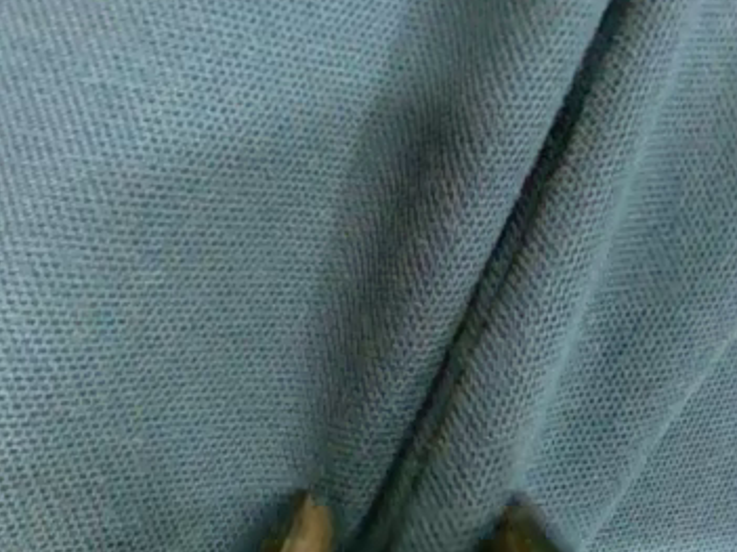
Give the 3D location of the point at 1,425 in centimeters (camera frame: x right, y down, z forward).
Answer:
(-4.5, 1.8, 8.5)

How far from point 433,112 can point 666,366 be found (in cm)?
5.3

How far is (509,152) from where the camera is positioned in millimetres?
89

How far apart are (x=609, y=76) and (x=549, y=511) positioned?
0.065 m

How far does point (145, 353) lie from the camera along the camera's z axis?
9.1 cm

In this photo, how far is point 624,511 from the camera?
0.109 meters

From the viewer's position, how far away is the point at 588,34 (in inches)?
3.50

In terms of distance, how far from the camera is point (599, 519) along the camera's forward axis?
0.106m

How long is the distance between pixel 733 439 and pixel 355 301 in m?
0.069

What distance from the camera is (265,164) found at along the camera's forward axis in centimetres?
9.2

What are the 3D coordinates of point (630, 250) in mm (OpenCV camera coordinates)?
(39, -4, 98)

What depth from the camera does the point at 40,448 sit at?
0.088 m

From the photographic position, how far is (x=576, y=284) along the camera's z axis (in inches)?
3.66

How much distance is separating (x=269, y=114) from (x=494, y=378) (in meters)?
0.046

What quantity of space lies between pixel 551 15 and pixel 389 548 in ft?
0.251

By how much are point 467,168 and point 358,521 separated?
54 mm

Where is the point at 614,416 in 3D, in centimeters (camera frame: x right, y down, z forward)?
(3.8, 2.2, 10.2)

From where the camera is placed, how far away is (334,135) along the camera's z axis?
0.312 feet
